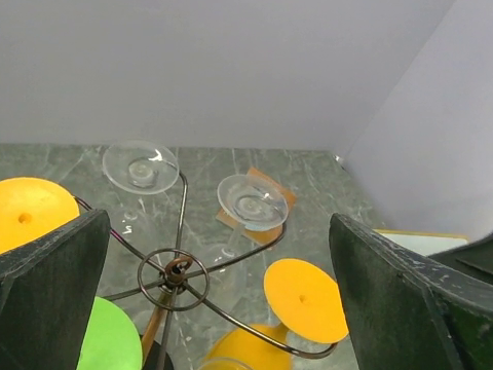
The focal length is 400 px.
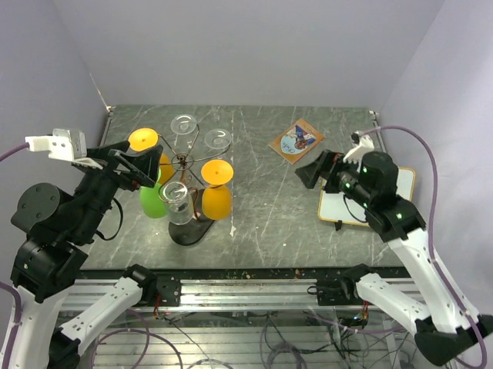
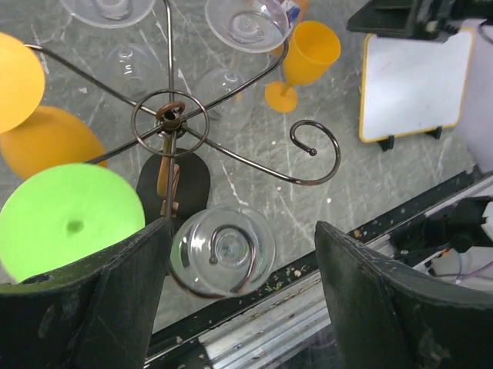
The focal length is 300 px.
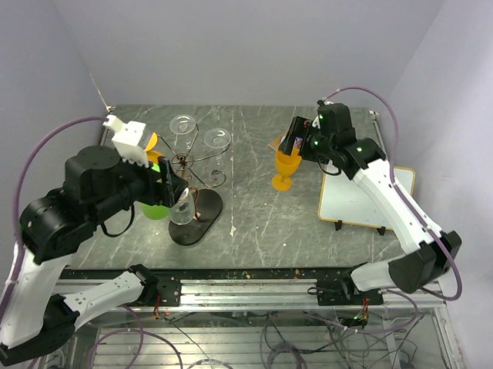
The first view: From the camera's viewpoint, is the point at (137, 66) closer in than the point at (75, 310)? nope
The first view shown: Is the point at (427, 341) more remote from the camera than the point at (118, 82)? nope
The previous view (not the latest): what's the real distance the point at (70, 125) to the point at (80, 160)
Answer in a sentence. They're about 3.3cm apart.
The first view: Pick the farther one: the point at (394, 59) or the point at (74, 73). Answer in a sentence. The point at (394, 59) is more distant.
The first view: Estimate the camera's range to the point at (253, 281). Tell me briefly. 74.5cm.
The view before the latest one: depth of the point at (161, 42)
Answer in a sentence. Its depth is about 60.0cm.
